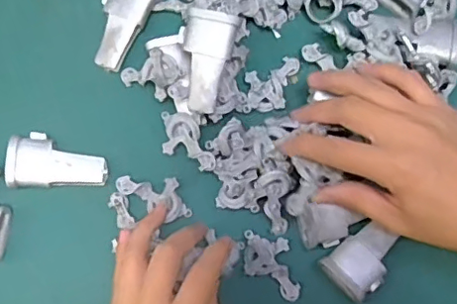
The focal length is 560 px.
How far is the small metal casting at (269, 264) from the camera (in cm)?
36.1
